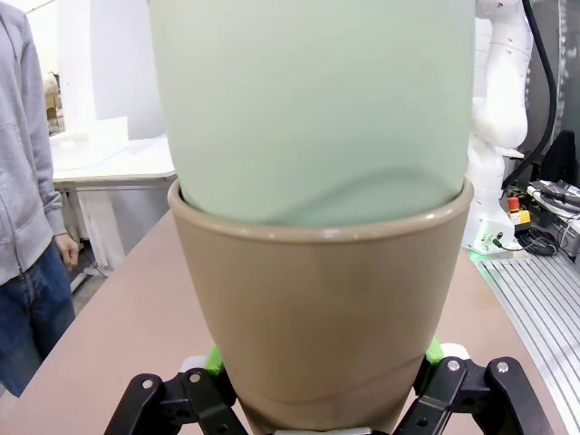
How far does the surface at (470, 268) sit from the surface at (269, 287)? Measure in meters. 0.525
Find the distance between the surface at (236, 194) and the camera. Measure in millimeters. 66
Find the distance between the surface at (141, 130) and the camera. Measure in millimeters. 2173
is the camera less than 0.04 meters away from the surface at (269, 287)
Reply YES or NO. NO.
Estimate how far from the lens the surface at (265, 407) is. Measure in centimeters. 9.2
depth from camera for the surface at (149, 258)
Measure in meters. 0.528
